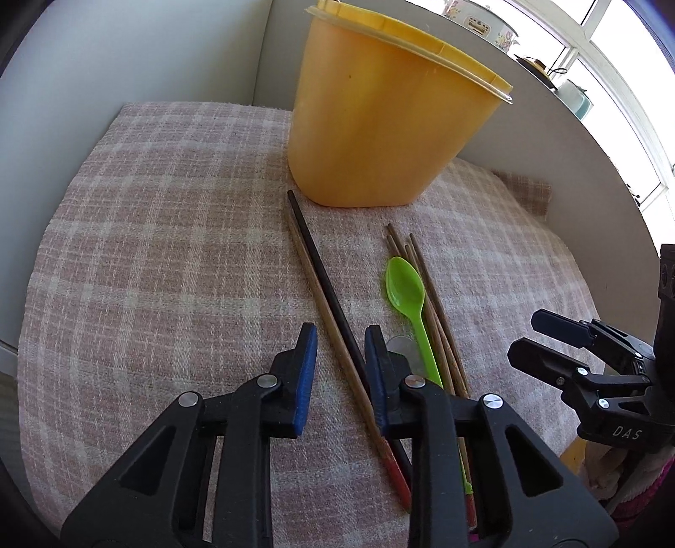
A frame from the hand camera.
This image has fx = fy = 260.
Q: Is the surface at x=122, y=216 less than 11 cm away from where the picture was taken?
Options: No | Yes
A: No
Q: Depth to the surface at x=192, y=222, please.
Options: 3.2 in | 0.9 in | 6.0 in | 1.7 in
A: 6.0 in
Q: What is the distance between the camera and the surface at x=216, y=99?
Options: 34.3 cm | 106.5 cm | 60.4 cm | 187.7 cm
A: 34.3 cm
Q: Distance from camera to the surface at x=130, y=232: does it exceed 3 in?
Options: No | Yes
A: Yes
